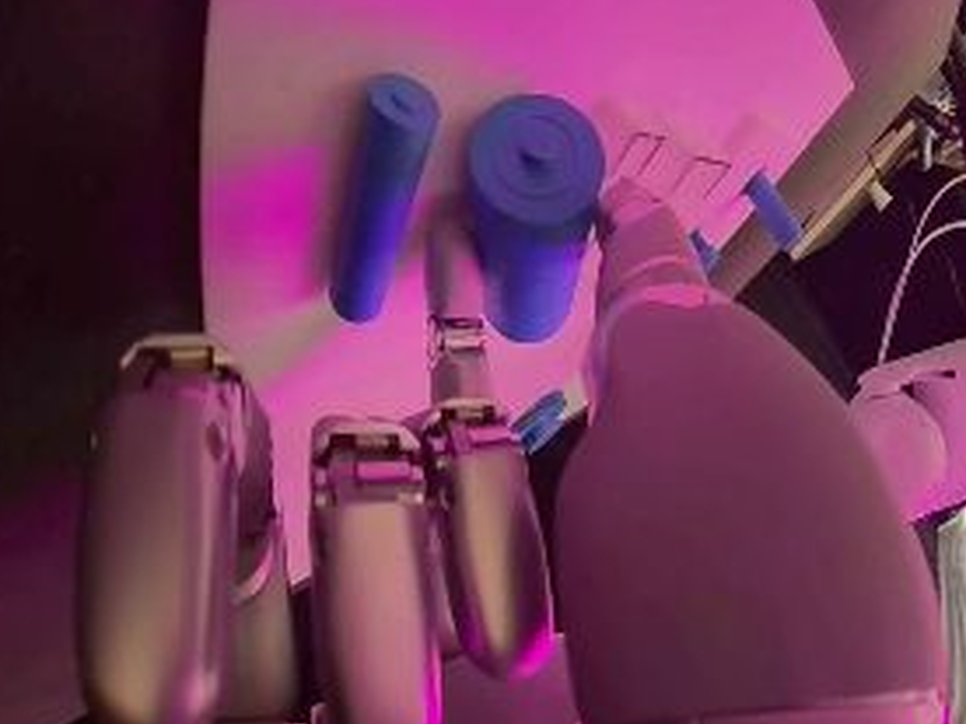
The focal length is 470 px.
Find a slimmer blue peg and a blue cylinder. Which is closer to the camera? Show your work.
Slimmer blue peg: pixel (379, 187), depth ≈ 8.3 cm
Blue cylinder: pixel (533, 208), depth ≈ 10.7 cm
Depths: 8.3 < 10.7
Closer: slimmer blue peg
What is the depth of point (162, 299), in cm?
8.3
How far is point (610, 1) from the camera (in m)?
0.103
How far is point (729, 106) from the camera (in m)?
0.186
